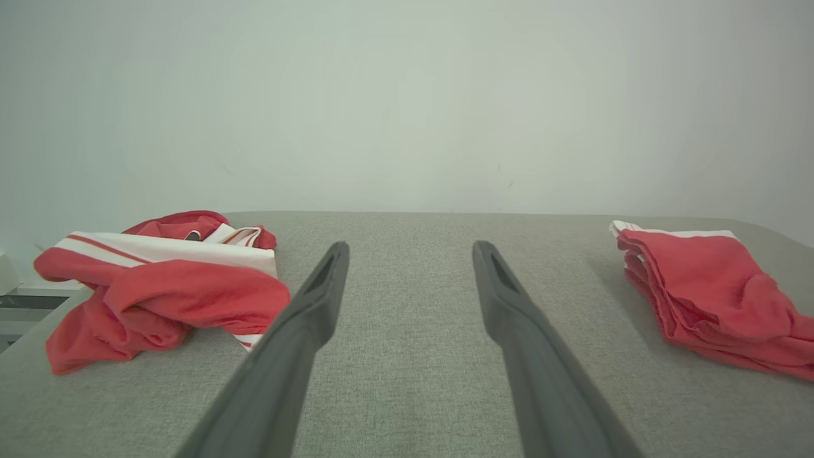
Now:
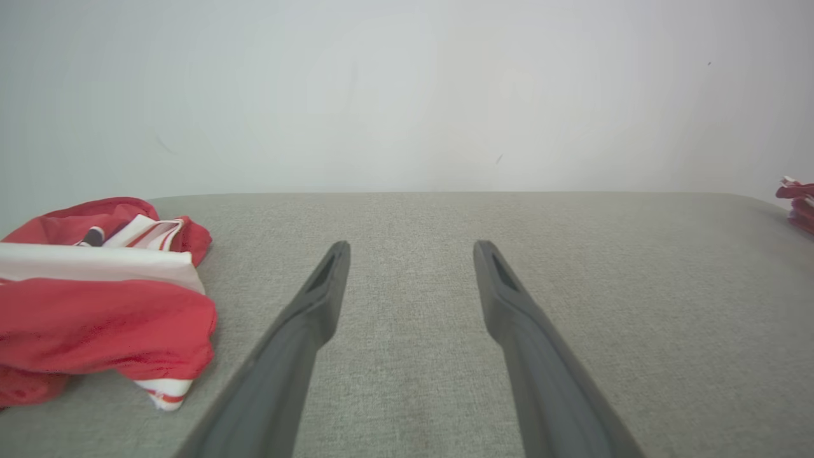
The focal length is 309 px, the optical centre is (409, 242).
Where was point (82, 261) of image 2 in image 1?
[202, 251]
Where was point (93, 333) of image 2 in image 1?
[215, 298]
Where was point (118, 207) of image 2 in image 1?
[200, 218]
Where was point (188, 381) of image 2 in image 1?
hidden
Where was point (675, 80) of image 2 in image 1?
[672, 115]
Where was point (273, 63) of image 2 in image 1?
[319, 103]
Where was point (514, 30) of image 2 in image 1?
[523, 75]
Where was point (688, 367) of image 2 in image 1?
[651, 350]
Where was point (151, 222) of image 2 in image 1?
[234, 229]
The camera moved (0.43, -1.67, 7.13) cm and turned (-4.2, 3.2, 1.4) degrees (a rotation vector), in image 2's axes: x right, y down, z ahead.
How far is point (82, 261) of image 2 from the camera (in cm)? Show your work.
Same point in image 1: (202, 251)
Lens distortion: too large to triangulate
Depth ≈ 16.6 cm
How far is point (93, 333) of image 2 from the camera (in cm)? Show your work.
Same point in image 1: (215, 298)
Lens distortion: too large to triangulate
Depth ≈ 14.6 cm
